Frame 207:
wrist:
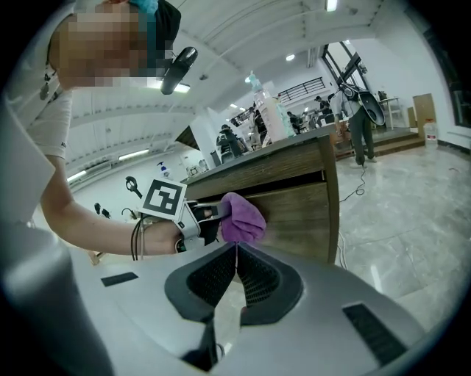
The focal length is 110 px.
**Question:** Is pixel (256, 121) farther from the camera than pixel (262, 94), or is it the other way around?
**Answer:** Pixel (256, 121) sits farther back.

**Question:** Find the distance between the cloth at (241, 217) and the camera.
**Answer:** Somewhere near 22.5 cm.

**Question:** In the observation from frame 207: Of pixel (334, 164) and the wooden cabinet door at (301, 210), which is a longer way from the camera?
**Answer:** The wooden cabinet door at (301, 210) is farther.

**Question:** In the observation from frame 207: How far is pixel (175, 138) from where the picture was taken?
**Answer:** Maybe 410.3 cm.

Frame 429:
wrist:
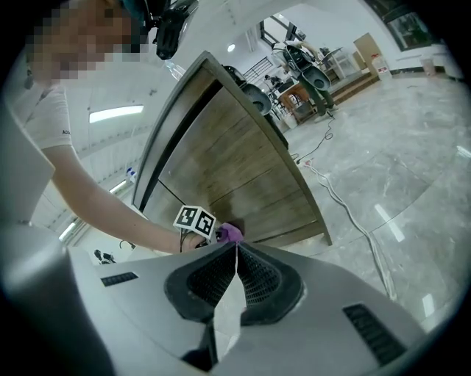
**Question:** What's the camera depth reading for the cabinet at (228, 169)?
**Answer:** Its depth is about 28.4 cm.

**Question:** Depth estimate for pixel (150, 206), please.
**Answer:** Roughly 47.7 cm.

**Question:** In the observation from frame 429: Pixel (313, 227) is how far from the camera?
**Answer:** Roughly 32.8 cm from the viewpoint.

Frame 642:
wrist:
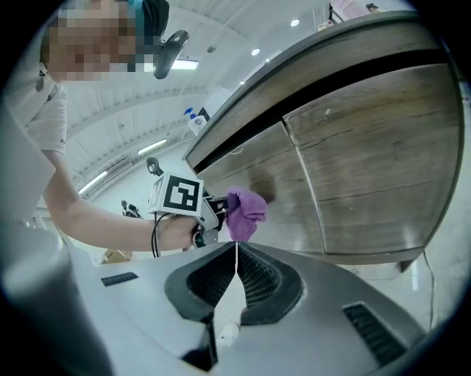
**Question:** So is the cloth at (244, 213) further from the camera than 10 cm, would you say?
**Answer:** Yes.

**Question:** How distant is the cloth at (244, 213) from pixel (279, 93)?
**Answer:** It's about 25.2 cm.

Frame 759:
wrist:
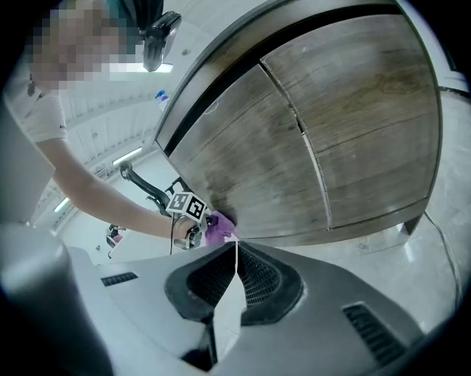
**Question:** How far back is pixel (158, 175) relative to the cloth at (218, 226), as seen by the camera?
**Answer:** by 381.1 cm

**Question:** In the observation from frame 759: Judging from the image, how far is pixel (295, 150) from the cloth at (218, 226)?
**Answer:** Close to 35.2 cm.

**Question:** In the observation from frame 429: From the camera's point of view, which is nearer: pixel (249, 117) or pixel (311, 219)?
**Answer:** Pretty sure it's pixel (249, 117).

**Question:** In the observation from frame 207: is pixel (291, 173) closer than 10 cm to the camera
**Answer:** No.

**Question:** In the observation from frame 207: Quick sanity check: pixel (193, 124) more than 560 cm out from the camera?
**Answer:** No.

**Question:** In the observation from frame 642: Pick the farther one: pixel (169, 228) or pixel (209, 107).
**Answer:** It would be pixel (209, 107).

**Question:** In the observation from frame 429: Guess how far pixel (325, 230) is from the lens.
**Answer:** Estimated at 32.8 cm.

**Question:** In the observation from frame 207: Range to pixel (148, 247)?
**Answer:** About 14.7 cm from the camera.

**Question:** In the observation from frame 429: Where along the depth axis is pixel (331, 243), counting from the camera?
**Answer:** 36.6 cm or so.

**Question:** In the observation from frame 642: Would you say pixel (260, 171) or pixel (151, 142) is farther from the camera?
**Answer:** Pixel (151, 142), it's more distant.

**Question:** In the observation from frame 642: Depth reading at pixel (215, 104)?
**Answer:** I'd say 296.4 cm.

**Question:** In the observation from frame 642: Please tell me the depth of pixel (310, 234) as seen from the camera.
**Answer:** Depth: 29.4 cm.

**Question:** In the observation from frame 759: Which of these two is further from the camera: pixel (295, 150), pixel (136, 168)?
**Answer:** Probably pixel (136, 168).

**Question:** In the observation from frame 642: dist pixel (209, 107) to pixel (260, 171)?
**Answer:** I'd say 401.3 cm.

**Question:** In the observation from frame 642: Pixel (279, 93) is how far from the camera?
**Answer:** It's 14.5 cm away.

